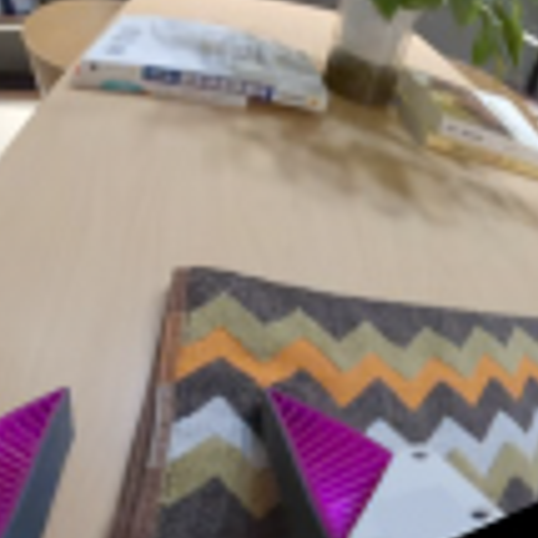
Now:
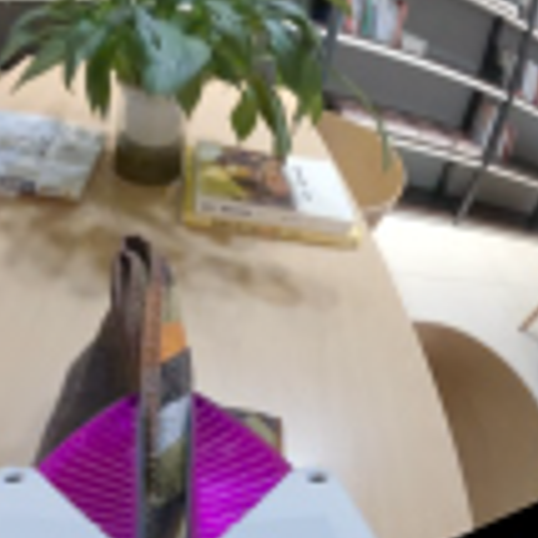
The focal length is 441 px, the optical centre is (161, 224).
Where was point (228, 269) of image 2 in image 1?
[484, 193]
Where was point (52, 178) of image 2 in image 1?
[292, 85]
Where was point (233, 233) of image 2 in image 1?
[469, 159]
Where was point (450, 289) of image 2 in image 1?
hidden
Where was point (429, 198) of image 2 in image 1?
hidden
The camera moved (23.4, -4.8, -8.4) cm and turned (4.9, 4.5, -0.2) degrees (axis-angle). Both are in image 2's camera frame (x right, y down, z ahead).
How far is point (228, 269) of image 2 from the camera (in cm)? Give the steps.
Same point in image 1: (484, 193)
Lens distortion: too large to triangulate
Depth ≈ 47.6 cm
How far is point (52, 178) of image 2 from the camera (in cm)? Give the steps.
Same point in image 1: (292, 85)
Lens distortion: too large to triangulate
Depth ≈ 52.5 cm
